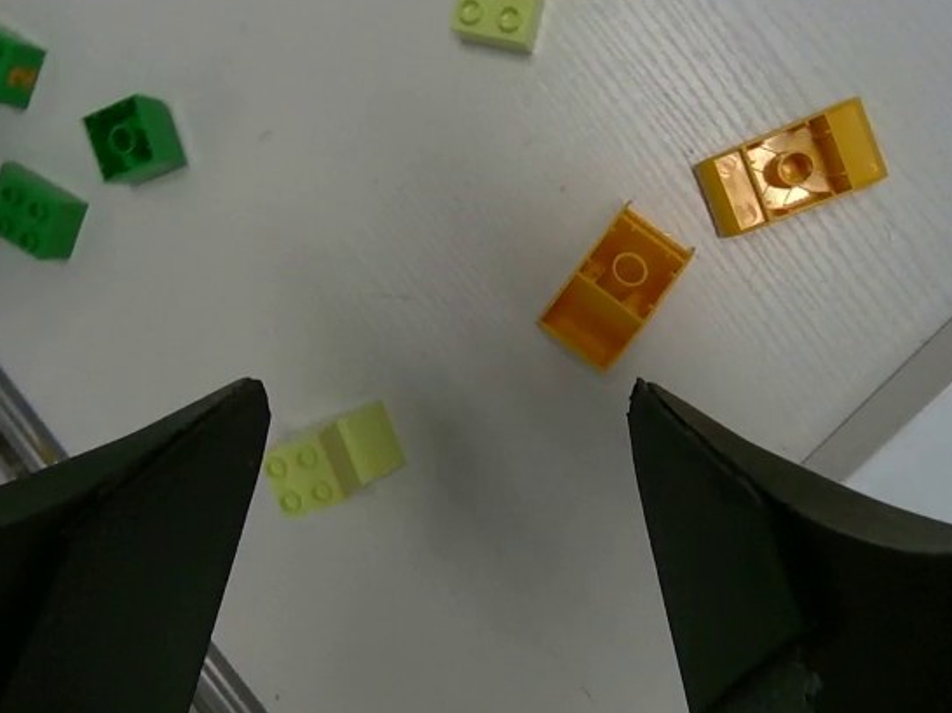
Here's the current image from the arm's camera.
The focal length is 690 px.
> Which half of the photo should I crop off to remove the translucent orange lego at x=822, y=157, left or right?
Right
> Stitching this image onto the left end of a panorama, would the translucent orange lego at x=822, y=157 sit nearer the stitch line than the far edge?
Yes
